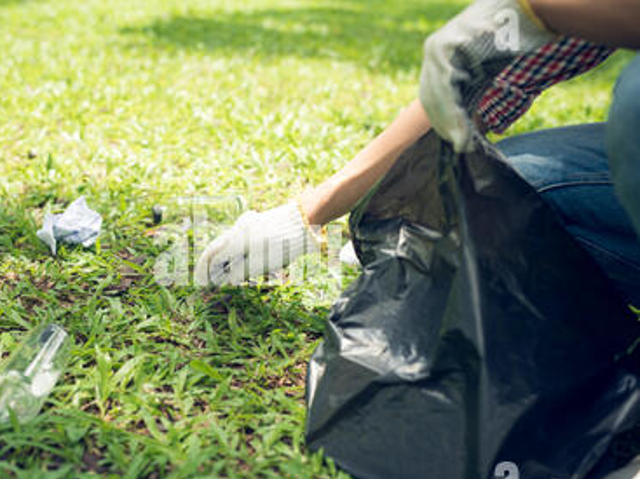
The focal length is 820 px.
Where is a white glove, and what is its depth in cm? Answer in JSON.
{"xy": [257, 246], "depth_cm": 110.6}
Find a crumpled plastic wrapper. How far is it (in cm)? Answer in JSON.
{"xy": [70, 227], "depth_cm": 126.1}
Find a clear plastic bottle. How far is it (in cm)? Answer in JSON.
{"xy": [28, 373], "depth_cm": 99.7}
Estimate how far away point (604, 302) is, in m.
0.89
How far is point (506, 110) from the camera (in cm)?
101.2
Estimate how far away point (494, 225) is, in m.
0.87
